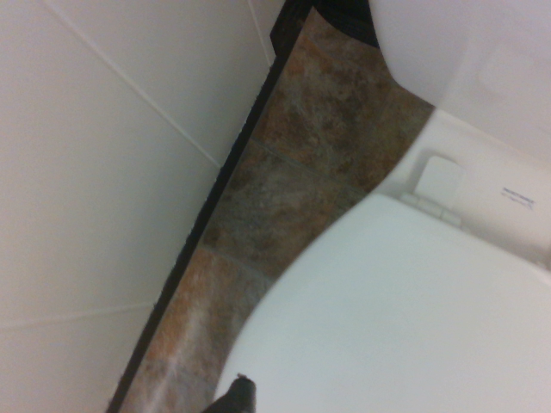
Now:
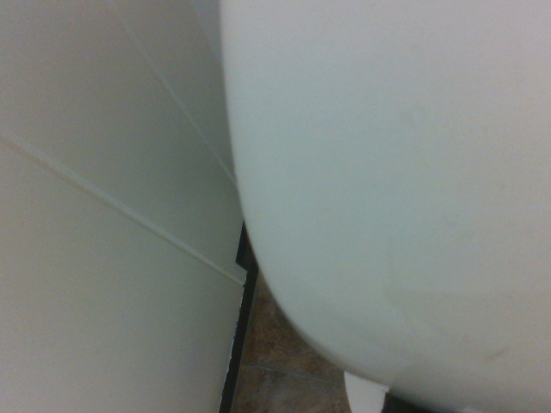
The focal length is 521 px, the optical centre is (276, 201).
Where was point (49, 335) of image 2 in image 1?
out of view
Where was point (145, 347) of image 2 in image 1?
[193, 53]
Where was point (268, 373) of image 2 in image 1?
[270, 156]
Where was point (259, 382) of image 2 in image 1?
[261, 161]
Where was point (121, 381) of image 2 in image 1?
[174, 63]
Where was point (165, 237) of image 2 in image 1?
out of view
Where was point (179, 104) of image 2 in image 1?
out of view
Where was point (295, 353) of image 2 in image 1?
[296, 146]
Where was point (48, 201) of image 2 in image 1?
out of view
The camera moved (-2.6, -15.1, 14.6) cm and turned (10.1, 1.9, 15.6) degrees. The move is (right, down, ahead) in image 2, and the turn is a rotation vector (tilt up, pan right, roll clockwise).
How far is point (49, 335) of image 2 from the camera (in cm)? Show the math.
Match in image 1: out of view, so can't triangulate
Depth ≈ 32.7 cm
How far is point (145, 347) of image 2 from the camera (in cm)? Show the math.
Match in image 1: (193, 53)
Lens distortion: small
With the camera's turn undone = (193, 53) rotated by (-10.1, -1.9, -15.6) degrees = (154, 176)
Shift in y = 176 - 347 = -171 px
Pixels from centre = 176 - 201 = -25 px
Depth = (focal length * move down - pixels from centre * move ahead) / shift = (521 * (-15.1) - (-25) * 14.6) / (-171) = (-7867.1 - (-365)) / (-171) = -7502.1 / (-171) = 43.9 cm
